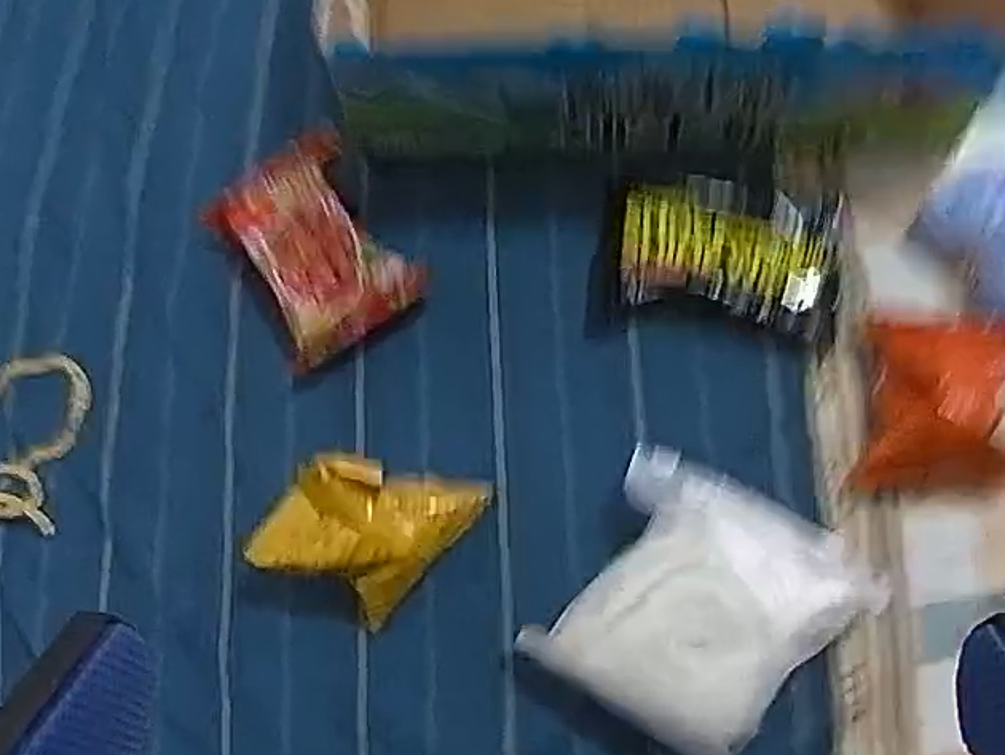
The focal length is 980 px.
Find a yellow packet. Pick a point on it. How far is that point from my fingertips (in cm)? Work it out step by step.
Where the fingertips would meet: at (552, 584), depth ≈ 13.1 cm
Yellow packet: at (372, 530), depth ≈ 41.2 cm
Ahead = object depth − fingertip depth = 41.2 − 13.1 = 28.1 cm
Right of the fingertips ≈ -7.8 cm
Down from the fingertips ≈ 5.2 cm
Total distance = √(ahead² + right² + down²) = √(28.1² + (-7.8)² + 5.2²) = 29.6 cm
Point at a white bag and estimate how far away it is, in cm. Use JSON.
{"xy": [699, 626], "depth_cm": 37.9}
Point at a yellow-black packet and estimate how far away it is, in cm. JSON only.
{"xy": [723, 243], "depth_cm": 47.1}
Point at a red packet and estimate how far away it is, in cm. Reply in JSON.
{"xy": [316, 267], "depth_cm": 46.2}
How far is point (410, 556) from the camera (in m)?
0.412
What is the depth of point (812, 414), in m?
0.462
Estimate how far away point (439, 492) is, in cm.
43.2
